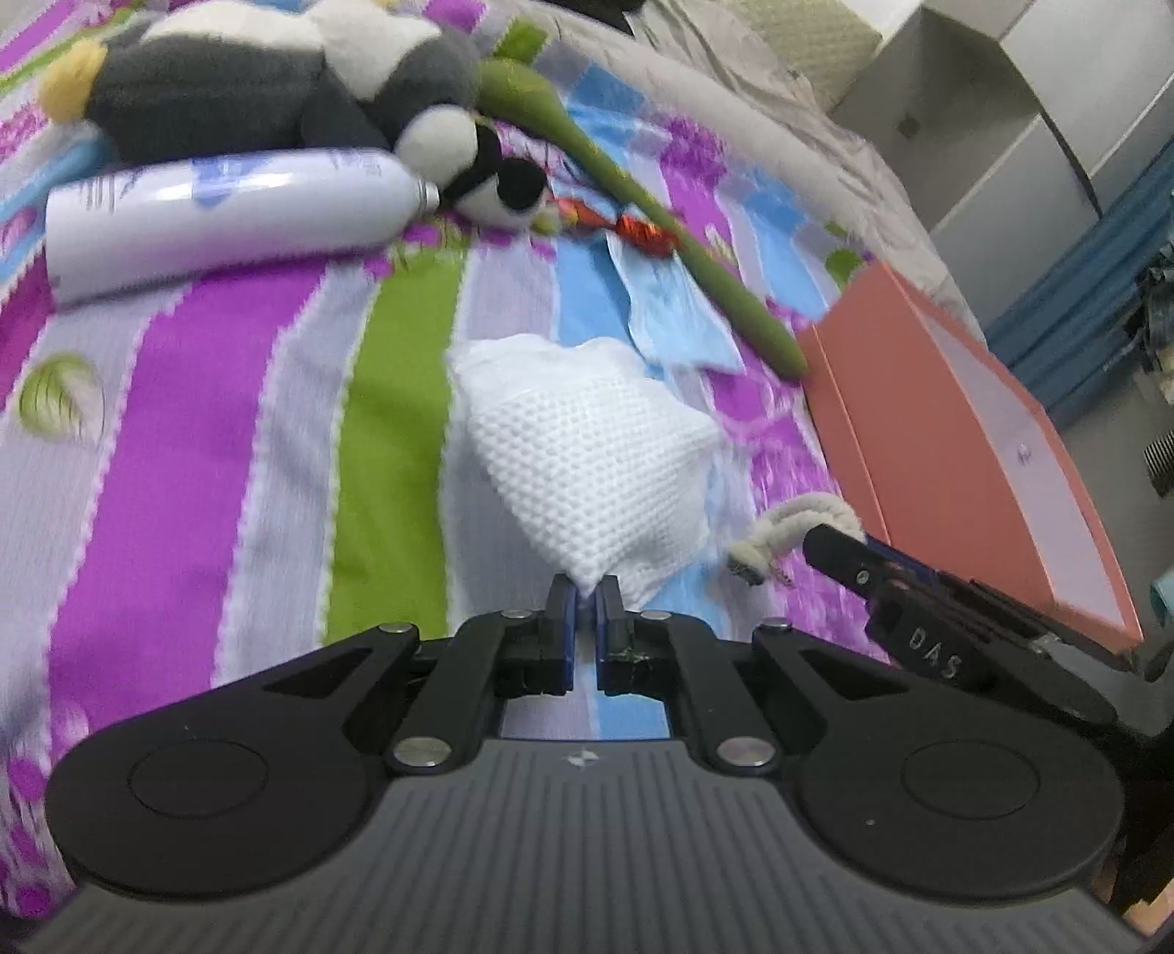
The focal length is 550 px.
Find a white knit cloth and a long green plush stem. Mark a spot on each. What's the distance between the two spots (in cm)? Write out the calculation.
White knit cloth: at (585, 445), depth ≈ 16.5 cm
Long green plush stem: at (515, 94), depth ≈ 43.6 cm
Offset in the image plane ≈ 35.1 cm
Depth offset = 43.6 - 16.5 = 27.1 cm
Straight-line distance = √(offset in the image plane² + depth offset²) = √(35.1² + 27.1²) = 44.3 cm
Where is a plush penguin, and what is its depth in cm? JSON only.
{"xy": [218, 78], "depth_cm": 18.5}
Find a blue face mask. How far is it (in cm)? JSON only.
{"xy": [674, 326], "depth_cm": 37.3}
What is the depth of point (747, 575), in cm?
25.2
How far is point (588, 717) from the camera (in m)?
0.19
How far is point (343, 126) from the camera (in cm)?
27.4
